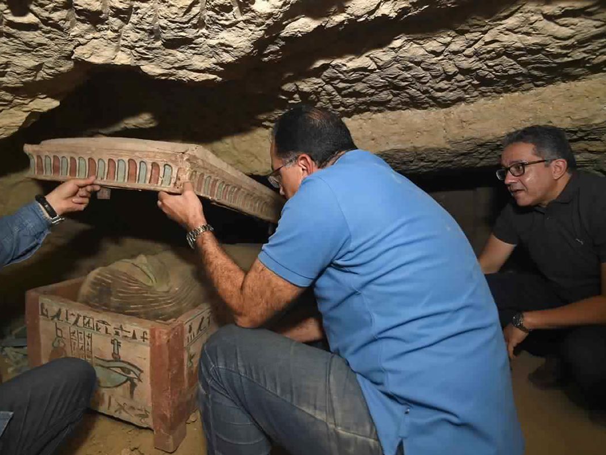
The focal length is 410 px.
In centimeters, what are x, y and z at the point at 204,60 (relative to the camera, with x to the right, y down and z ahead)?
(-36, -61, 152)

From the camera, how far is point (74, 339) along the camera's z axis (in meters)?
1.84

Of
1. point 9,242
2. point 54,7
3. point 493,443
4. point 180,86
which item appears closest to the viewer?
point 493,443

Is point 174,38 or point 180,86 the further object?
point 180,86

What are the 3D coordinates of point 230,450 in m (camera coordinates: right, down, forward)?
(-0.22, 0.69, 1.28)

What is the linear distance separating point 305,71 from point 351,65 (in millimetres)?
199

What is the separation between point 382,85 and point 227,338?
1.29m

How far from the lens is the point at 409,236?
1.08m

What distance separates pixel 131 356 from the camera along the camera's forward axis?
1.72 m

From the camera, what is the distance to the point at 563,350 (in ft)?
6.09

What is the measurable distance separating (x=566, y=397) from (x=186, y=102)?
2407 millimetres

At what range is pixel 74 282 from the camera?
206cm

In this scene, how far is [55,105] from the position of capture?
5.84 ft

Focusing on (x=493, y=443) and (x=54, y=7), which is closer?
(x=493, y=443)

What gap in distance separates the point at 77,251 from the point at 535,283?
9.09 ft

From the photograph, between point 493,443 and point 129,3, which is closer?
point 493,443

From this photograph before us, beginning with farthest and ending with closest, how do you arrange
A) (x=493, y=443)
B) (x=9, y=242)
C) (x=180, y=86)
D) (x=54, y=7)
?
1. (x=180, y=86)
2. (x=9, y=242)
3. (x=54, y=7)
4. (x=493, y=443)

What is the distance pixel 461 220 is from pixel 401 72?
1982 millimetres

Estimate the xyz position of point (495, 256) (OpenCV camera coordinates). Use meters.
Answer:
(1.08, 0.16, 2.31)

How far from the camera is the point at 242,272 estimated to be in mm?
1347

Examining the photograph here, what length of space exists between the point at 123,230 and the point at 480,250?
2776mm

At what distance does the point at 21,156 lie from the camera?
7.56 ft

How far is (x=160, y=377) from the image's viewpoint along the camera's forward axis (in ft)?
5.50
